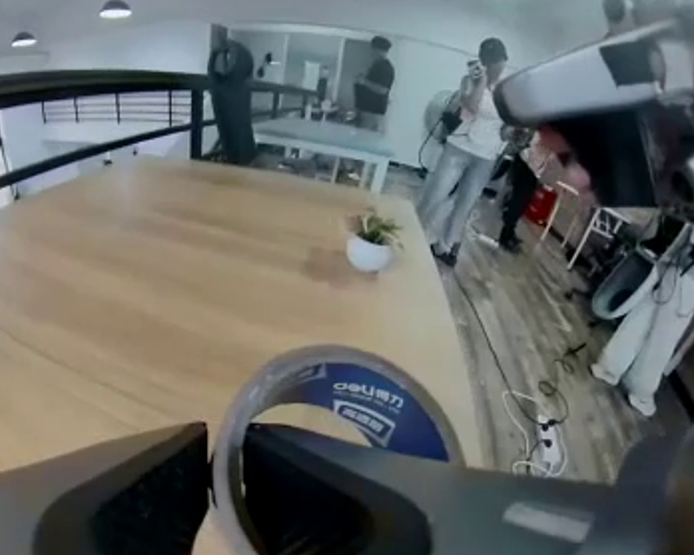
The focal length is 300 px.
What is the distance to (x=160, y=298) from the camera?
0.272 meters

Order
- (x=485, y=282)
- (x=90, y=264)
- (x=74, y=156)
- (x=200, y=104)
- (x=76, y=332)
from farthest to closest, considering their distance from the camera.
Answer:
1. (x=485, y=282)
2. (x=200, y=104)
3. (x=74, y=156)
4. (x=90, y=264)
5. (x=76, y=332)

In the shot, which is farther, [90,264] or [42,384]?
[90,264]

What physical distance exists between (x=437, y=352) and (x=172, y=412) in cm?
26.5

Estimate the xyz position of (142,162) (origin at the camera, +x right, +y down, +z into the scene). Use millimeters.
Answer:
(-538, -334, 668)

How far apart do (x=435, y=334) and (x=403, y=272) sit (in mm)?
126

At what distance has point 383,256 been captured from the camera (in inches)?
16.07

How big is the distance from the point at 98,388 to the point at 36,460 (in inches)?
2.85

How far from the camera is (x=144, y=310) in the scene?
250mm

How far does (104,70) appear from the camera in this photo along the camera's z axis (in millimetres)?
571

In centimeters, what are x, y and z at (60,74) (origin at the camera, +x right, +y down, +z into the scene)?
(-64.4, -53.3, 42.9)

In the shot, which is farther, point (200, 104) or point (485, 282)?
point (485, 282)

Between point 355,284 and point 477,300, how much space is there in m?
2.042

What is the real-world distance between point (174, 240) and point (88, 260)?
12.4 centimetres

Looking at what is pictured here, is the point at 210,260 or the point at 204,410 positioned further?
the point at 210,260

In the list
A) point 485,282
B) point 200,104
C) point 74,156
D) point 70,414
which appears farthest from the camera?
point 485,282

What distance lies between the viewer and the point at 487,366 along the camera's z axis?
1.647 meters

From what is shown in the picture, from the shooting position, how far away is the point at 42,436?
4.67 inches

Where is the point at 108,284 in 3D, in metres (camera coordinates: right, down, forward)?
(-0.259, 0.007, 0.261)

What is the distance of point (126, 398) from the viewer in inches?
6.81

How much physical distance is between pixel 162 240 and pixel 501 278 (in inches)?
110.03

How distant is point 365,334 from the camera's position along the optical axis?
1.059 ft

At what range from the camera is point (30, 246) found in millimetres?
263
